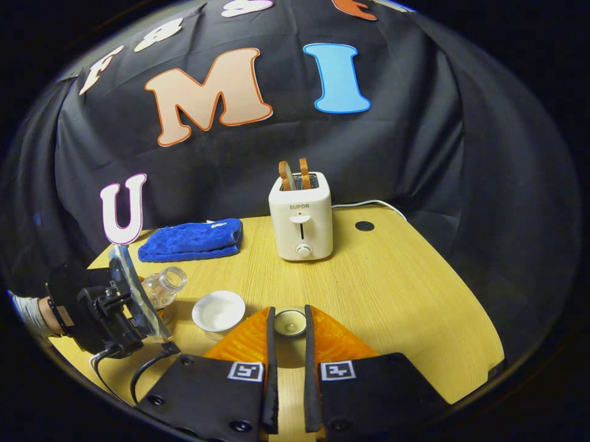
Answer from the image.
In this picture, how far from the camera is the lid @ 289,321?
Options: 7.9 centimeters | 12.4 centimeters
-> 12.4 centimeters
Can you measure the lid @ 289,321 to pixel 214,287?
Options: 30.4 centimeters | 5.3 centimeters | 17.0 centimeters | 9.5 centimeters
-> 30.4 centimeters
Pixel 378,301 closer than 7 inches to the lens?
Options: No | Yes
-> No
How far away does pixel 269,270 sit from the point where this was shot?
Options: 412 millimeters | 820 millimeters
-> 412 millimeters
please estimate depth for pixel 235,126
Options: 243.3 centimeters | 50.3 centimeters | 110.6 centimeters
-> 50.3 centimeters
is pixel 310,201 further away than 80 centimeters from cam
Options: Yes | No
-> No
